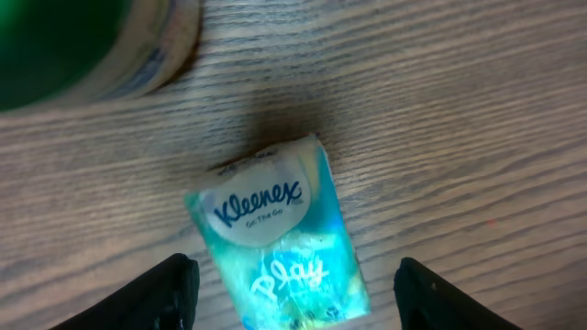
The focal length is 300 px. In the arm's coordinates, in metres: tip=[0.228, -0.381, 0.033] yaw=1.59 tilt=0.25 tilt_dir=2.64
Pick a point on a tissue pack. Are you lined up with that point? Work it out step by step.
Tissue pack: pixel (261, 204)
Where the gripper would land: (287, 253)
Offset right in the image: about -0.010 m
Offset up in the image: about 0.019 m
Image right, in the arm's axes = (cos(yaw), sin(yaw)) = (cos(1.59), sin(1.59)) = (-0.019, 1.000)
Image up, in the arm's axes = (-sin(yaw), cos(yaw)) = (-1.000, -0.019)
Move = offset right * image right + offset up * image up = -0.010 * (-0.019, 1.000) + 0.019 * (-1.000, -0.019) = (-0.019, -0.010) m
Target = tip + move = (0.228, -0.381) + (-0.019, -0.010) = (0.209, -0.391) m
Length of the move = sqrt((-0.019)^2 + (-0.010)^2) = 0.021 m
Lined up (within 0.02 m)? 0.021 >= 0.02, so no
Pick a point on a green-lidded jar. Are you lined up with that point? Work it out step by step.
Green-lidded jar: pixel (90, 50)
Where the gripper would land: (287, 253)
Offset right in the image: about -0.040 m
Offset up in the image: about 0.063 m
Image right, in the arm's axes = (cos(yaw), sin(yaw)) = (cos(1.59), sin(1.59)) = (-0.019, 1.000)
Image up, in the arm's axes = (-sin(yaw), cos(yaw)) = (-1.000, -0.019)
Move = offset right * image right + offset up * image up = -0.040 * (-0.019, 1.000) + 0.063 * (-1.000, -0.019) = (-0.062, -0.041) m
Target = tip + move = (0.228, -0.381) + (-0.062, -0.041) = (0.166, -0.422) m
Length of the move = sqrt((-0.062)^2 + (-0.041)^2) = 0.074 m
Lined up (within 0.02 m)? 0.074 >= 0.02, so no
